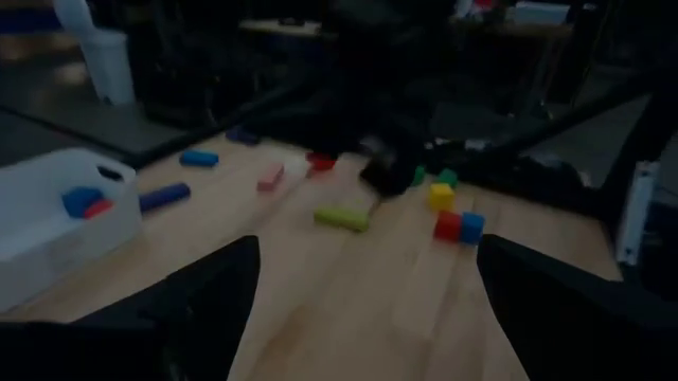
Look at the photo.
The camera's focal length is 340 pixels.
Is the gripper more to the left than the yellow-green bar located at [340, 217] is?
no
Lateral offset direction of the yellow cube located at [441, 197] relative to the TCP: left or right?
right
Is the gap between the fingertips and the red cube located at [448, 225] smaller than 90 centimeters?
yes
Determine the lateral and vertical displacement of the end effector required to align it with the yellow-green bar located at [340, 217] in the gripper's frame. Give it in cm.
left by 1.3 centimeters / down by 14.3 centimeters
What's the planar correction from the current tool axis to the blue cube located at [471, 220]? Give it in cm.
right by 16.9 centimeters / down by 14.1 centimeters
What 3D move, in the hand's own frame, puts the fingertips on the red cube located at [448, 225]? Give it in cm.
right by 13.7 centimeters / down by 14.8 centimeters / forward by 33.4 centimeters
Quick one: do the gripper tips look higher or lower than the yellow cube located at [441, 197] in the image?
lower
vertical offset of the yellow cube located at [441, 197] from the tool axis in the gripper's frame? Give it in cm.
down by 13.2 centimeters
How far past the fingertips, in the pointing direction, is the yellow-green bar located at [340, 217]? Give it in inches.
roughly 13.8 inches
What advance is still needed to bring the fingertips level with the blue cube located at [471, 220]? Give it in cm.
roughly 33.6 centimeters
